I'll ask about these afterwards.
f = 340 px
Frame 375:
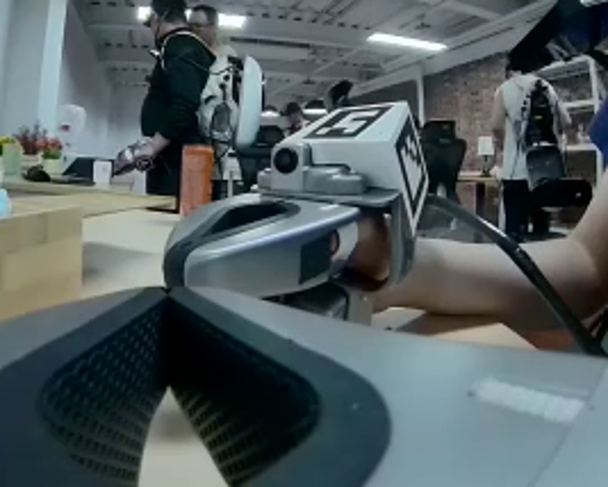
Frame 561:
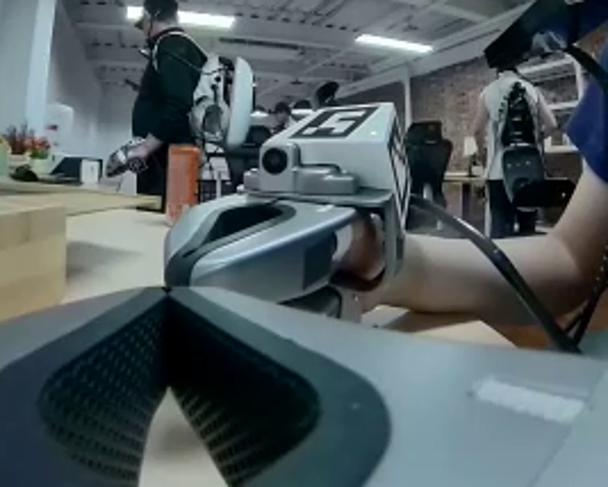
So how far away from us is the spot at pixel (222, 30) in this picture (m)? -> 3.66
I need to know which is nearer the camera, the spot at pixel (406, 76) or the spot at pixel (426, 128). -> spot at pixel (426, 128)
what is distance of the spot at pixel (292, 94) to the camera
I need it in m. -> 4.71
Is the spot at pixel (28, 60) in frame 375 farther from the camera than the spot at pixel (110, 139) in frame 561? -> no
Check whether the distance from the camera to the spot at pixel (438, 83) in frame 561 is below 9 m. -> yes
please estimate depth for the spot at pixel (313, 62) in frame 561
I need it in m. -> 4.52
